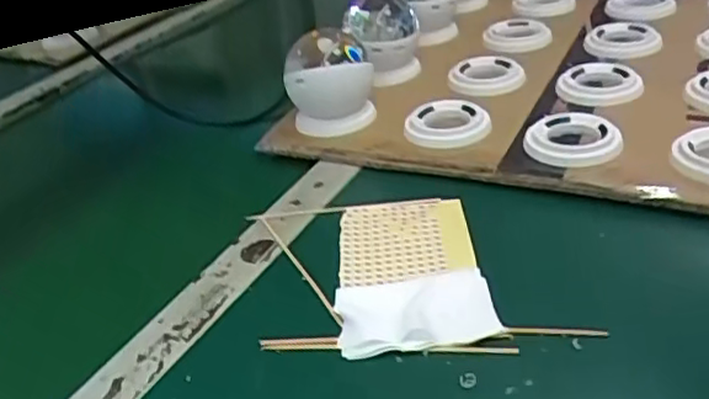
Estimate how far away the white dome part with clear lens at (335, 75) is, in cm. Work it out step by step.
Edges: (329, 27), (329, 137)
True size ≈ 9.9 cm
Size in the image = 137 - 27 = 110 px
Focal length ≈ 700 px
Distance = focal length * true size / size in the image = 700 * 9.9 / 110 = 63.0 cm
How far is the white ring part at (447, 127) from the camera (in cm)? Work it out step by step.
Edges: (403, 124), (491, 124)
True size ≈ 7.5 cm
Size in the image = 491 - 403 = 88 px
Distance = focal length * true size / size in the image = 700 * 7.5 / 88 = 59.7 cm
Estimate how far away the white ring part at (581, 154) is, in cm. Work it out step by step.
Edges: (523, 140), (623, 140)
True size ≈ 7.7 cm
Size in the image = 623 - 523 = 100 px
Distance = focal length * true size / size in the image = 700 * 7.7 / 100 = 53.9 cm
